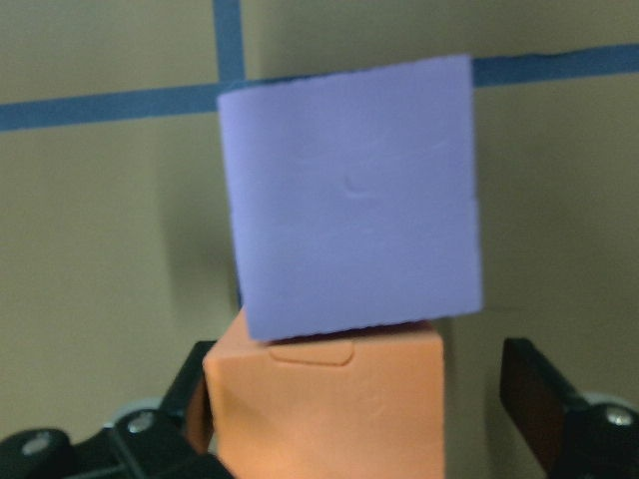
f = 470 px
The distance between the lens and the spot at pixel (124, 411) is 0.18 m.
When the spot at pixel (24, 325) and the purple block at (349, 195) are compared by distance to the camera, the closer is the purple block at (349, 195).
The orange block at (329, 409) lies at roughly 0.12 m from the camera.
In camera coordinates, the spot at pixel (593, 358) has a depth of 0.18 m.
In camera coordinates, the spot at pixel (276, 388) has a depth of 0.12 m.
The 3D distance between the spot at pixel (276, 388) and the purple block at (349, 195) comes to 0.05 m.
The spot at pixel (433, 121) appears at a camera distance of 0.11 m.
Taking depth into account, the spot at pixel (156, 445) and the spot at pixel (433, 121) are 0.09 m apart.
